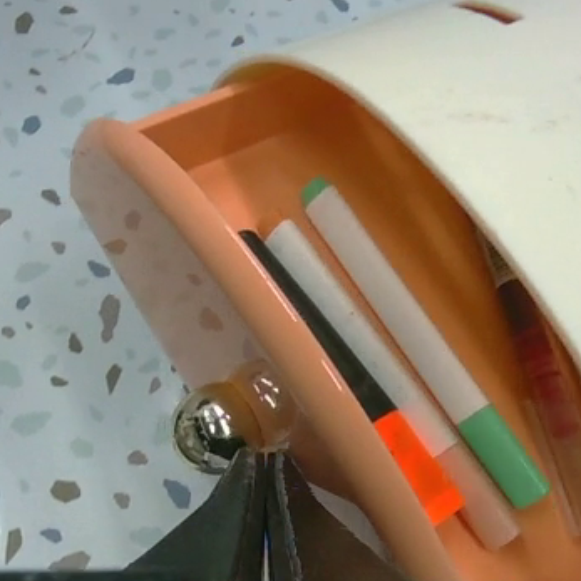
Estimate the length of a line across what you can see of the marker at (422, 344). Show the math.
Actual size ≈ 11.3 cm
Opposite edges: (308, 186), (534, 500)
Size in the image = √((534 - 308)² + (500 - 186)²) = 387 px
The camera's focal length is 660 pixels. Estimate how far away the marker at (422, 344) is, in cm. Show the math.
Depth = focal length · actual size / size in the image = 660 · 11.3 / 387 = 19.3 cm
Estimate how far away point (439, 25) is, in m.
0.175
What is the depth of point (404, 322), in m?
0.189
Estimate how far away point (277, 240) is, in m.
0.197
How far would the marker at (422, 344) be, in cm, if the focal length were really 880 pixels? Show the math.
Depth = focal length · actual size / size in the image = 880 · 11.3 / 387 = 25.7 cm
